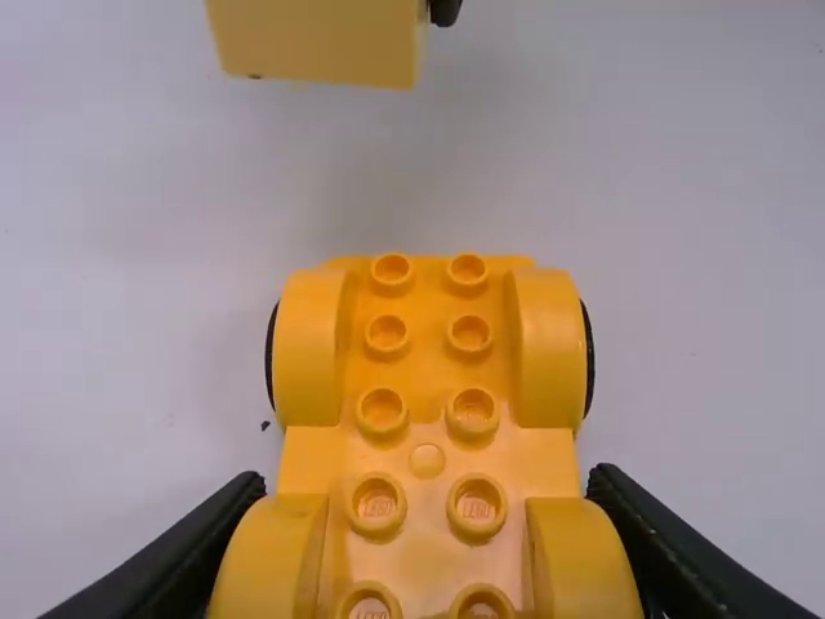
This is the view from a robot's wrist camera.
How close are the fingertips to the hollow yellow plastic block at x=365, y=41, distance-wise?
8.0 centimetres in a straight line.
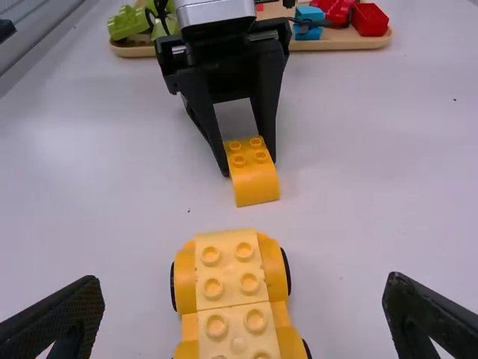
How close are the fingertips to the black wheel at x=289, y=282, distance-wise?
6.7 centimetres in a straight line.
